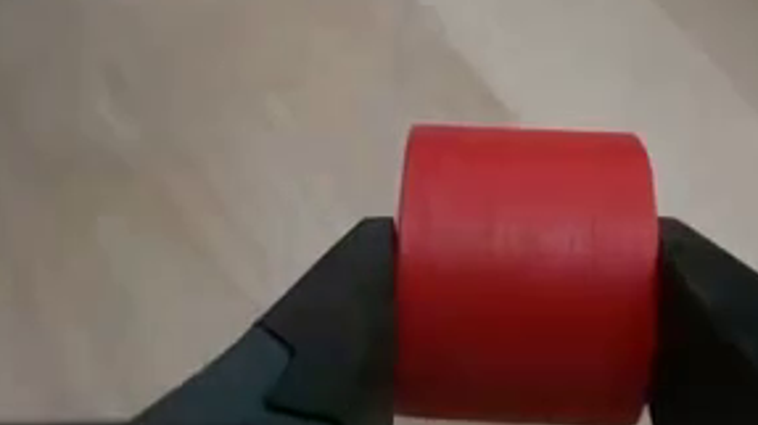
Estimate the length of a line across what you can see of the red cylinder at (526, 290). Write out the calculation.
Actual size ≈ 3.4 cm
Edge pixels: (521, 420), (533, 132)
Size in the image = √((533 - 521)² + (420 - 132)²) = 288 px
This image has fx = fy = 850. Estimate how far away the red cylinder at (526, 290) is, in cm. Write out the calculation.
Distance = focal length × actual size / size in the image = 850 × 3.4 / 288 = 10.0 cm
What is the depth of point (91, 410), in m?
0.16
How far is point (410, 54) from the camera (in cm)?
20.1
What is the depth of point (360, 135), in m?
0.19
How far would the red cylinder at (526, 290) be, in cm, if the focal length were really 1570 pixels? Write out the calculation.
Distance = focal length × actual size / size in the image = 1570 × 3.4 / 288 = 18.5 cm
